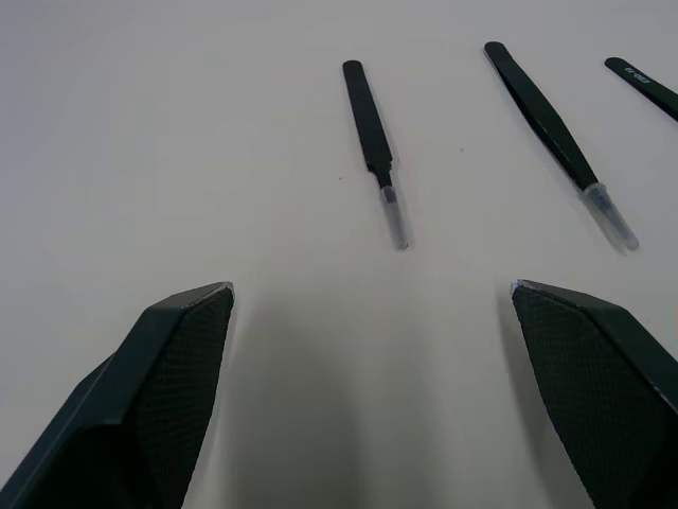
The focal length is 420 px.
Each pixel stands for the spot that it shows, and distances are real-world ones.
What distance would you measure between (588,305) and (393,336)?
1.74 inches

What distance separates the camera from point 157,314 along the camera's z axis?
71mm

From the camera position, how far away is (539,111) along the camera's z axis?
145 millimetres

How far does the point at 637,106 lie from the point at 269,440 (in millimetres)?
165

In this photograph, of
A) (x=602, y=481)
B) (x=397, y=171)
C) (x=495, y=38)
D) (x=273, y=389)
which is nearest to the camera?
(x=602, y=481)

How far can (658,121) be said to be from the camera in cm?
14.4

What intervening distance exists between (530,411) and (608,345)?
0.110 feet

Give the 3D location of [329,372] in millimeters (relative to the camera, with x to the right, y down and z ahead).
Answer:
(-2, 28, 99)

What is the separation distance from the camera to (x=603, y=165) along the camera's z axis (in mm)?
132

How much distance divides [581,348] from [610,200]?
0.071 meters

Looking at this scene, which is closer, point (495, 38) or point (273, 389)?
point (273, 389)

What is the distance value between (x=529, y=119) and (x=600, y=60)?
0.053 m

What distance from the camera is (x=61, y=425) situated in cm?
5.6

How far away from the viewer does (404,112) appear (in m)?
0.152

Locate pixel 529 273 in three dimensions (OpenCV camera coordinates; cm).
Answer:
(5.1, 0.5, 11.1)

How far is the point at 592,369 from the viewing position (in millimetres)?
69

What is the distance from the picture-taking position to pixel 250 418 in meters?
0.093

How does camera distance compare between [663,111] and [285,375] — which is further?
[663,111]

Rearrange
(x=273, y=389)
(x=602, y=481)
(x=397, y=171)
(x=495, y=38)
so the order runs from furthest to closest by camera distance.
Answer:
(x=495, y=38) → (x=397, y=171) → (x=273, y=389) → (x=602, y=481)

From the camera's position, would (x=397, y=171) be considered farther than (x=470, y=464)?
Yes

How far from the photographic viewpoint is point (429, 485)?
0.085 meters

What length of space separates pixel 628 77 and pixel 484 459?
0.505ft

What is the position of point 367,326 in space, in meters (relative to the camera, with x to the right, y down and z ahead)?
(0.007, 0.018, 0.105)
